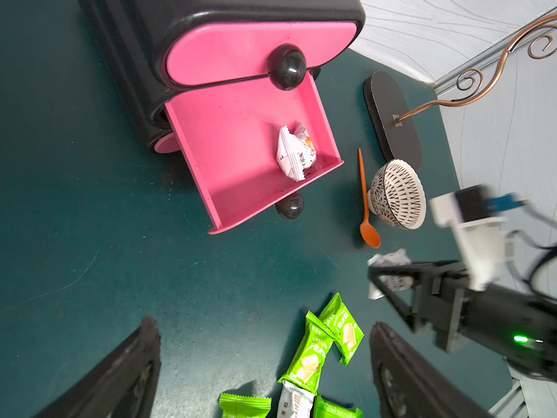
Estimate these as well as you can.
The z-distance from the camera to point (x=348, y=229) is 39 cm.
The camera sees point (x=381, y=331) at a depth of 9 cm.
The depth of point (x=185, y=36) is 12 cm.
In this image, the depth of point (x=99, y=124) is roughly 23 cm.
